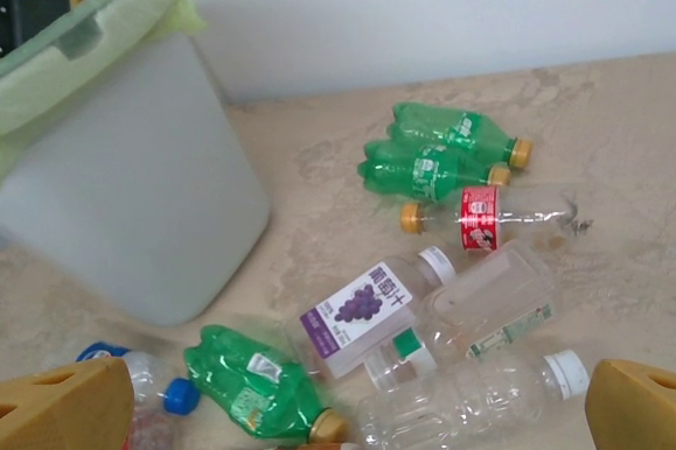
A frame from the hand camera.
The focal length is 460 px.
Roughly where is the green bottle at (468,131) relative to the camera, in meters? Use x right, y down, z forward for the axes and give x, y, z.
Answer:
(0.122, -0.091, 0.497)
